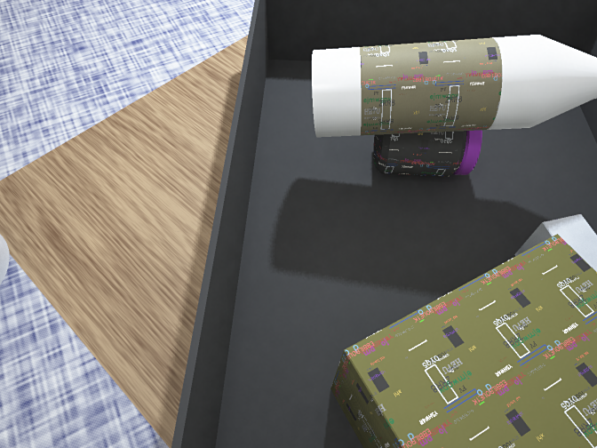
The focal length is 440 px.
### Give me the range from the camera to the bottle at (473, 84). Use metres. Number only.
0.35

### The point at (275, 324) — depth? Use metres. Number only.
0.39

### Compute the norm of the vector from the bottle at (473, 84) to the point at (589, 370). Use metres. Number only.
0.22

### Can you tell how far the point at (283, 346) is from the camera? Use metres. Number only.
0.37

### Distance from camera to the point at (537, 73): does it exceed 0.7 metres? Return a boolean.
False

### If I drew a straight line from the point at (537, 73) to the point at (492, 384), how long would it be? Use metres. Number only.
0.24

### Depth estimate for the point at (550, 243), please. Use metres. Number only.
0.32

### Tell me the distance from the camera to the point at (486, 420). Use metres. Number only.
0.25

